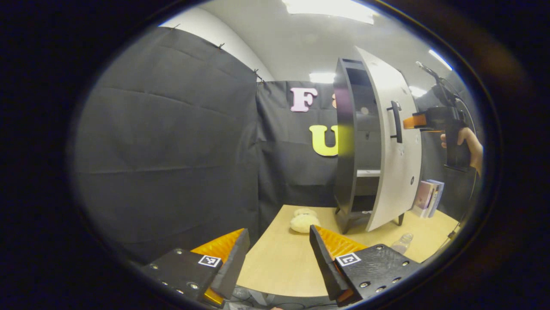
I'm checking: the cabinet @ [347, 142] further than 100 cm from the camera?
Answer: No.
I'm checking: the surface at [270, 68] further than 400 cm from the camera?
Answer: No.
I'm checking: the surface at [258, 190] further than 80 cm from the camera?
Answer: Yes.
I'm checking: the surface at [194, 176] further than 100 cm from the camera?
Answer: No.
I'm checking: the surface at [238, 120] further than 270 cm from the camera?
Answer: No.
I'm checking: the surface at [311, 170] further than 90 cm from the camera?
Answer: Yes.
